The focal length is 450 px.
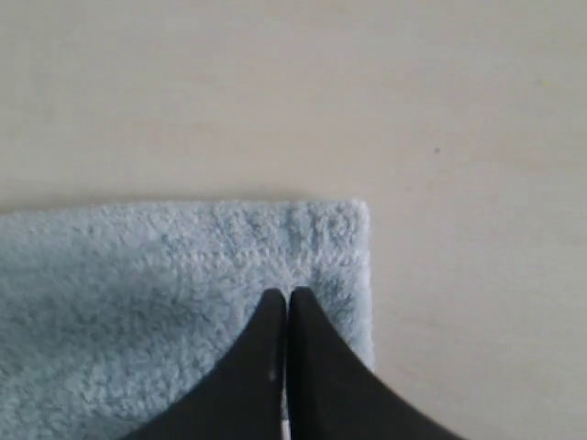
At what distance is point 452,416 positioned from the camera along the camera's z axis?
0.479 ft

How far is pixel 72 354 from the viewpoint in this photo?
0.427 feet

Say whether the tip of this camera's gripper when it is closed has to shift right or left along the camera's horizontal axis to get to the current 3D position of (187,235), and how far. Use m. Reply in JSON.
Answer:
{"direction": "left", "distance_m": 0.031}

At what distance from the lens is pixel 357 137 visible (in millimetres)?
154

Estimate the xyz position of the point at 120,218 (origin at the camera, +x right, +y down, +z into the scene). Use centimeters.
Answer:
(-5.1, 0.5, 13.4)

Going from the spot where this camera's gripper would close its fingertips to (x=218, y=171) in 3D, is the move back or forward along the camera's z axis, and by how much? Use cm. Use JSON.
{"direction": "forward", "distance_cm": 2.6}

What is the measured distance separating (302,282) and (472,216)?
6.4 cm

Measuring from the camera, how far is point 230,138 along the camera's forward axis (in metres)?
0.148

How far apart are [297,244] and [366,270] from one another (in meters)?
0.025

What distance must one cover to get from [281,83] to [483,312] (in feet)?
0.335

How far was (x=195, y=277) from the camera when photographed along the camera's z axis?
0.135m

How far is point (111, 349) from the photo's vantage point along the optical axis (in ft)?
0.431

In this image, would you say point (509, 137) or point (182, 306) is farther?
point (509, 137)

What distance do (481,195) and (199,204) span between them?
0.314 feet

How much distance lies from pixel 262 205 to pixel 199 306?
35mm

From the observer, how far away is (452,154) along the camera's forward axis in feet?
0.518

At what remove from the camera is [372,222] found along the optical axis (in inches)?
5.95

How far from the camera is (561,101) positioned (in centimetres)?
16.6

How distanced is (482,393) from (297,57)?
127mm

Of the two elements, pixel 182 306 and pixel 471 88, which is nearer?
pixel 182 306

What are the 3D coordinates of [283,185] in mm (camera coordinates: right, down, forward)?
(-3, -5, 148)

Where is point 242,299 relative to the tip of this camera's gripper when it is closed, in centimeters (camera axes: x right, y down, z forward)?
(-1.4, -0.2, 1.6)

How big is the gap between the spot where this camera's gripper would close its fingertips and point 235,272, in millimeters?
25

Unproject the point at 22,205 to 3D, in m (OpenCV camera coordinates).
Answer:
(-0.081, 0.001, 0.137)
